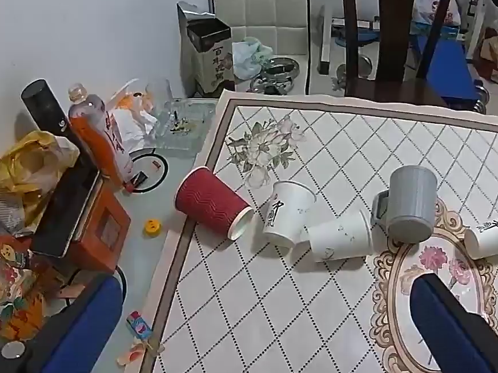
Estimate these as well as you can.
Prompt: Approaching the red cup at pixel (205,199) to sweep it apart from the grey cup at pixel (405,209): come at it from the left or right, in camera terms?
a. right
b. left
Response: a

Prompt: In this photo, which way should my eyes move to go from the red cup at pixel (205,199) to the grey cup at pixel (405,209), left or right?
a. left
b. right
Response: b

